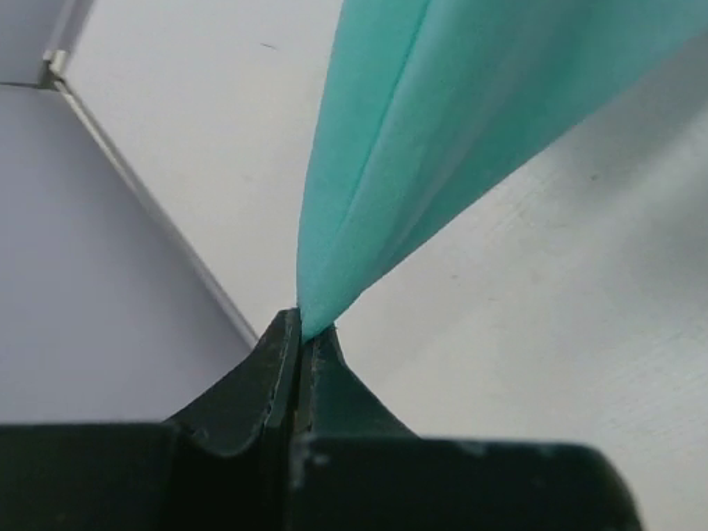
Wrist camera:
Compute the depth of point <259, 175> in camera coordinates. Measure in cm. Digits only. 45.7
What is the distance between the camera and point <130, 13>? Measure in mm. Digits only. 492
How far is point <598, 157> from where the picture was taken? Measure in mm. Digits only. 332
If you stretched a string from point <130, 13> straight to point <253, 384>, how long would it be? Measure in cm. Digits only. 51.0
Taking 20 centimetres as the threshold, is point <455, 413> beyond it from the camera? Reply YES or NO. YES
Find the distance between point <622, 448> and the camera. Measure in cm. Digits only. 35.8
